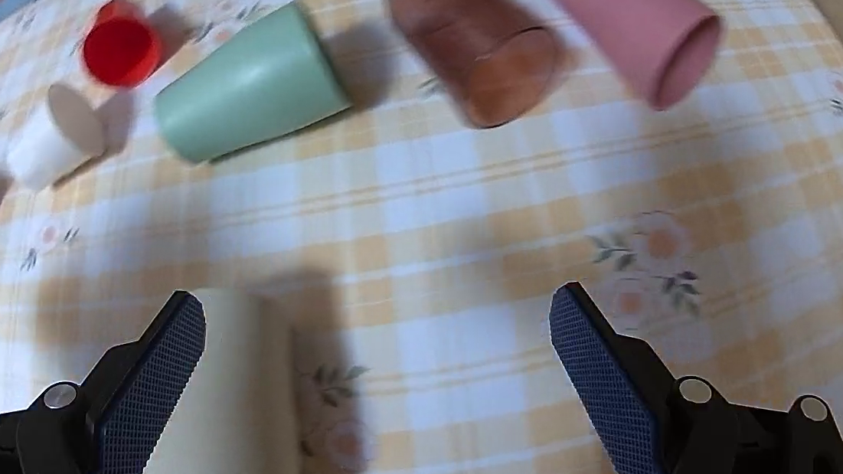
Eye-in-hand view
If the frame were rotated by one half-turn, where would the pink cup @ column 655, row 31 sit relative to the green cup @ column 272, row 83, right or left? left
Reading the photo row by row from the top, which of the beige cup @ column 225, row 462 or the pink cup @ column 655, row 31 would you reach first? the pink cup
Counting pixel columns from the left edge, does the green cup @ column 272, row 83 come before the middle column? yes
Would pulling the beige cup @ column 225, row 462 toward the brown translucent cup @ column 493, row 55 mean dragging it to the right in the image? yes
